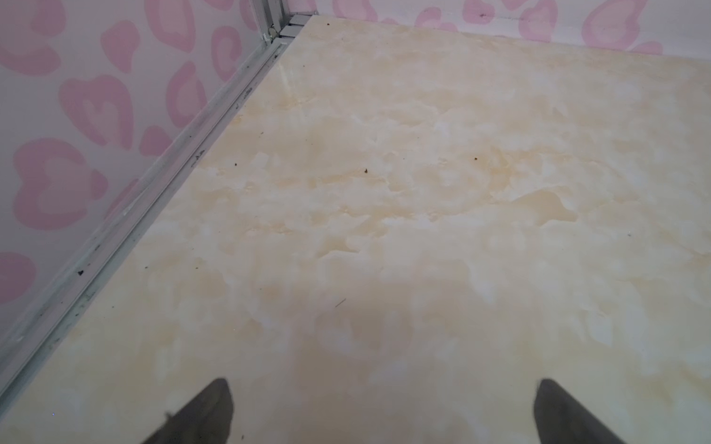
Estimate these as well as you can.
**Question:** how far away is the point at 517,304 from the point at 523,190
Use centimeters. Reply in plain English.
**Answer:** As the crow flies, the point at 523,190 to the point at 517,304 is 8.5 cm.

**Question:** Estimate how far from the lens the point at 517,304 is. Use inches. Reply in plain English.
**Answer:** Along the camera's viewing axis, the point at 517,304 is 7.0 in out.

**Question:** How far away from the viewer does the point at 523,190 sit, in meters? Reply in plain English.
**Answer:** Along the camera's viewing axis, the point at 523,190 is 0.221 m out.

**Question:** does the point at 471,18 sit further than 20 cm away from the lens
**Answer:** yes

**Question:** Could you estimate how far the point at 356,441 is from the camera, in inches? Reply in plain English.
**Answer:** The estimated depth of the point at 356,441 from the camera is 6.0 in.

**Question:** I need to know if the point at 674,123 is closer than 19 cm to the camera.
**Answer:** no

